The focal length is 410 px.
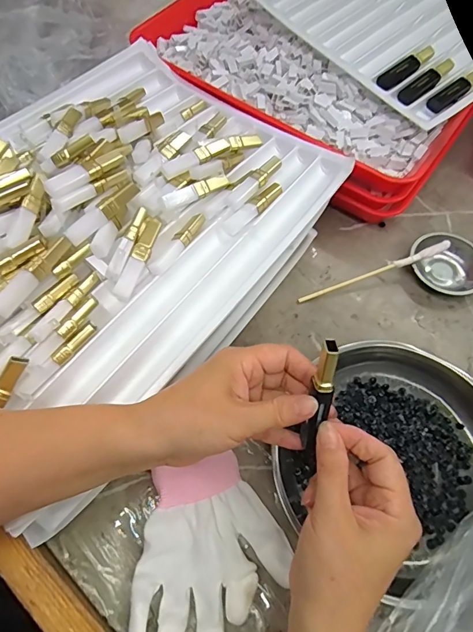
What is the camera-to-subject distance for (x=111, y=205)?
1.143 feet

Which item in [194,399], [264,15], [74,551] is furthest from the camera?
[264,15]

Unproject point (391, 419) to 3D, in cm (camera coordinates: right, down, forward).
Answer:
(14.3, 9.6, 38.1)

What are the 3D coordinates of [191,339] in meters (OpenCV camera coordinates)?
(-0.037, 0.020, 0.339)

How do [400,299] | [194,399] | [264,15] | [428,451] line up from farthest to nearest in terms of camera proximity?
[264,15]
[400,299]
[428,451]
[194,399]

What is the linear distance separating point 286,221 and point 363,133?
16.8 centimetres

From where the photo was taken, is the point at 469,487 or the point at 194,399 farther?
the point at 469,487

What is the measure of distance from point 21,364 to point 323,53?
0.49m

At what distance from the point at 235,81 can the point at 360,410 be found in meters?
0.40

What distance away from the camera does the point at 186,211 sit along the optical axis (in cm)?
38.9

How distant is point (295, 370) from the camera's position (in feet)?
0.96

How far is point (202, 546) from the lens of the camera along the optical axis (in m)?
0.32

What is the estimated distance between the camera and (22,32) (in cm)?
49.0

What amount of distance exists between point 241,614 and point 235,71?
55.4 cm

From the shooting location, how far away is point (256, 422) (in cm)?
26.6

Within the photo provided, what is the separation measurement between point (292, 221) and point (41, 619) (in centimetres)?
37.1

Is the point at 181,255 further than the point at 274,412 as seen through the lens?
Yes

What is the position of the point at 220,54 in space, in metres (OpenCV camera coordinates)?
(-0.021, -0.327, 0.516)

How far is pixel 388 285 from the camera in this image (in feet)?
1.51

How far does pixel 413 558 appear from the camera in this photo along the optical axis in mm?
327

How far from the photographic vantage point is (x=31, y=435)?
252mm

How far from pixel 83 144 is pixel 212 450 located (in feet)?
0.91
